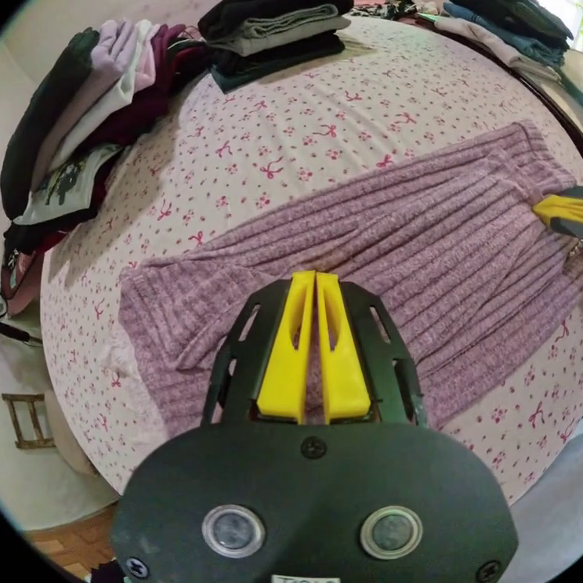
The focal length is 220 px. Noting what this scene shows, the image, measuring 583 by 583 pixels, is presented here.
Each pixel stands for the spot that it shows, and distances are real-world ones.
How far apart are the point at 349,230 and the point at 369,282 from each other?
4.8 cm

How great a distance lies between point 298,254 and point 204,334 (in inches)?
4.22

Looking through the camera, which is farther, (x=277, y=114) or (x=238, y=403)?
(x=277, y=114)

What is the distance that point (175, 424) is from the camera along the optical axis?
0.573 feet

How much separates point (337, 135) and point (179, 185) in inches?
7.88

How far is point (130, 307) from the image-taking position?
0.204m

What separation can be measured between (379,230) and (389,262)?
28 mm

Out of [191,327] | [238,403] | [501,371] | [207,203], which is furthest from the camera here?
[207,203]

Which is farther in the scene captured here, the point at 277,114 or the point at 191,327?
the point at 277,114

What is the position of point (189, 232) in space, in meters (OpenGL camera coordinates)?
(-0.112, 0.062, -0.221)

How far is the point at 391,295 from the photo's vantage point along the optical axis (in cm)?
14.6

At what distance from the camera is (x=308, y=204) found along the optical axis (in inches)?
7.11

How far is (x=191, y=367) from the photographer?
182 millimetres

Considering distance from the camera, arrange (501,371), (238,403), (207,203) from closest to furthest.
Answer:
(238,403), (501,371), (207,203)

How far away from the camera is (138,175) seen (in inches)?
10.84

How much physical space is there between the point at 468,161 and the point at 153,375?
1.256 ft

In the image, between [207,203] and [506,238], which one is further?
[207,203]

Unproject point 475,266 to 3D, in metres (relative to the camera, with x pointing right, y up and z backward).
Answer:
(0.140, 0.018, -0.131)

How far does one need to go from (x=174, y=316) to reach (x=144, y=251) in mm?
104

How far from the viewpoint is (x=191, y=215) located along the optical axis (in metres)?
0.225

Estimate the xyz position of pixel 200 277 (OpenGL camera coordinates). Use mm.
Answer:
(-85, 12, -198)

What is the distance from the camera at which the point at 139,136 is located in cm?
30.3

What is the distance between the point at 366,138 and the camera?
0.195 m
